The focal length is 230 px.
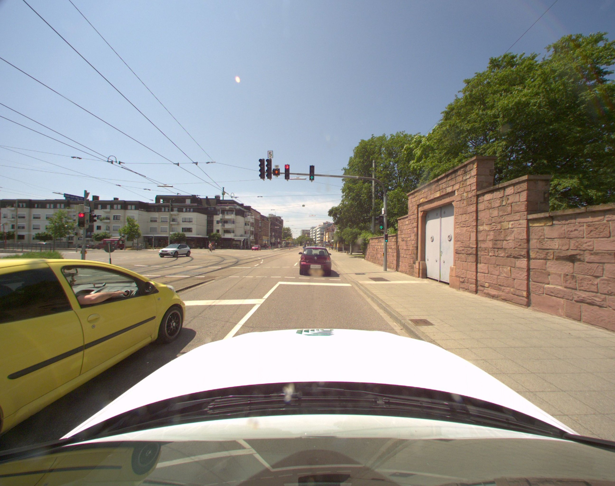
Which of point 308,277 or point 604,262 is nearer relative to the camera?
point 604,262

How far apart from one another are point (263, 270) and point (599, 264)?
12.6m

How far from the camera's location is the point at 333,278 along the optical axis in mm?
10743

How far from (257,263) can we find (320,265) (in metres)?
9.43

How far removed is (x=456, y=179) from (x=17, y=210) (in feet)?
290

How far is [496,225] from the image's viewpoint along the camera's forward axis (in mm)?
5803

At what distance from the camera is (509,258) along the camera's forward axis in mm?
5407

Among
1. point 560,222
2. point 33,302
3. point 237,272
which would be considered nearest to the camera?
point 33,302

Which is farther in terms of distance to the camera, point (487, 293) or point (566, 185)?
point (566, 185)

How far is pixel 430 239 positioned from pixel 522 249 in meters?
4.55

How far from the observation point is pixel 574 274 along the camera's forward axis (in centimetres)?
410

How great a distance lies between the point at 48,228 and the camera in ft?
169

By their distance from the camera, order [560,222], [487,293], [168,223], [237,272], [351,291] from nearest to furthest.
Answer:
1. [560,222]
2. [487,293]
3. [351,291]
4. [237,272]
5. [168,223]

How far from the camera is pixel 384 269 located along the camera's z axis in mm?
13113

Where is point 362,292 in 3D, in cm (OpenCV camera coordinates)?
(170, 167, 769)

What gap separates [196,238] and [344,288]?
65352mm

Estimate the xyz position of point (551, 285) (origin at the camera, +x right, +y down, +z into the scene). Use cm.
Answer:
(467, 85, 448)

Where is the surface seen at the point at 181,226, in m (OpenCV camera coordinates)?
(-36.26, -4.32, 64.06)

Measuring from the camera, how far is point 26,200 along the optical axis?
60.9m

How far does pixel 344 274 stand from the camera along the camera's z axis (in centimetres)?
1234

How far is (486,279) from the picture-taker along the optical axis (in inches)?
242

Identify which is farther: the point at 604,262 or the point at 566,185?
the point at 566,185

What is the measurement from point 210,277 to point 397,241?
1009 centimetres
